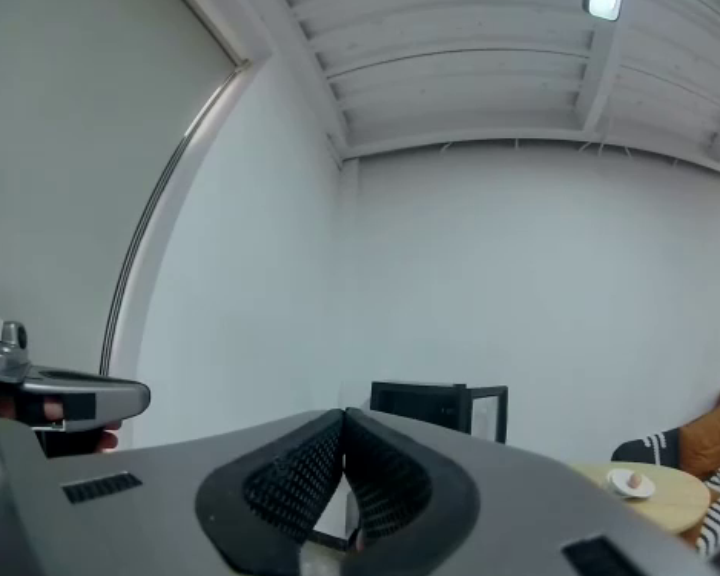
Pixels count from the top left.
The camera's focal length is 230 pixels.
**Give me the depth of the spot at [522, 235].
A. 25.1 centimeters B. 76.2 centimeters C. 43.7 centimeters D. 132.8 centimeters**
D

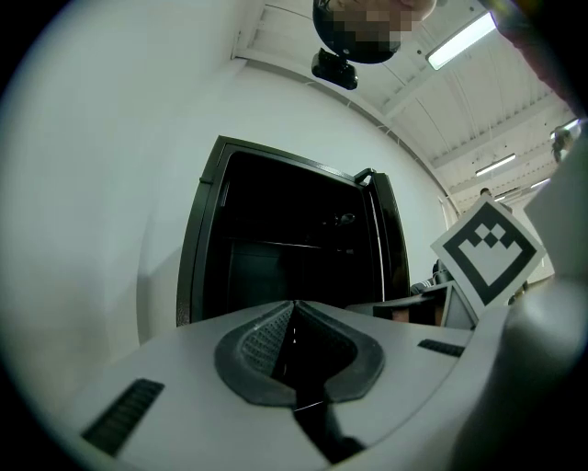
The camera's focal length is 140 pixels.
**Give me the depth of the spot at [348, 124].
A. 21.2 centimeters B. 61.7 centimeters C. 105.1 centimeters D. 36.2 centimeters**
C

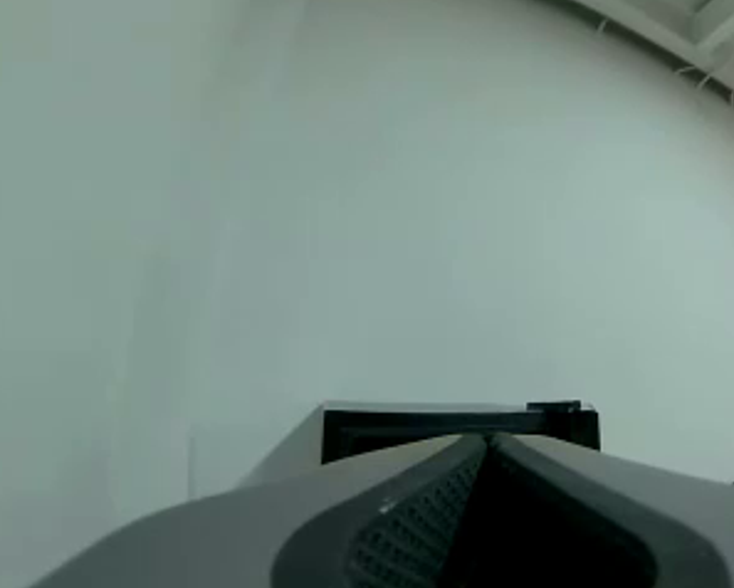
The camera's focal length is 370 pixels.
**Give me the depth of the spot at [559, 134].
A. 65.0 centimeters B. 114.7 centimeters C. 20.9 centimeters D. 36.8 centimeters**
B

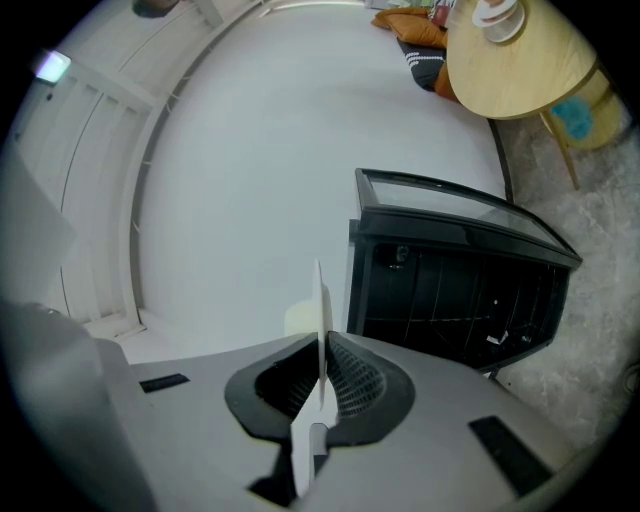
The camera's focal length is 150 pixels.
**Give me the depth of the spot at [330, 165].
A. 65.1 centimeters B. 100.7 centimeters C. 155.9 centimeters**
A

